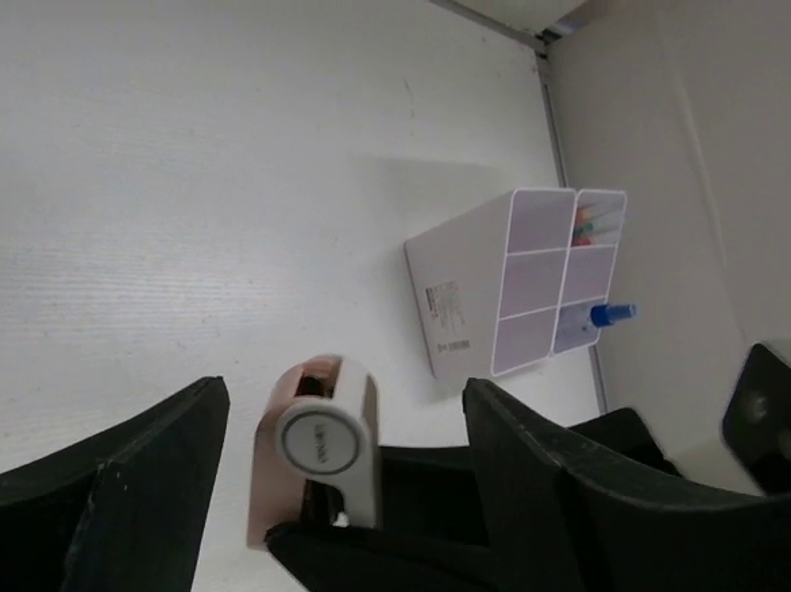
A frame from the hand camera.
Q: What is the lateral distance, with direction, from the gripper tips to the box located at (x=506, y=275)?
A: right: 127mm
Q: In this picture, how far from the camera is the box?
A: 449mm
